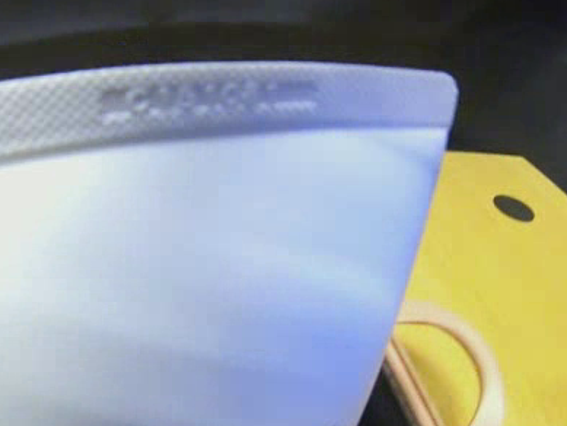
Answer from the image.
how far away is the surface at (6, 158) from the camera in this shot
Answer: approximately 0.035 metres
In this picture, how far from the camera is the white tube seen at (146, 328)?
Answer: approximately 0.043 metres
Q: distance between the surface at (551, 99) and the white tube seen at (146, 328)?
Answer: approximately 0.705 metres
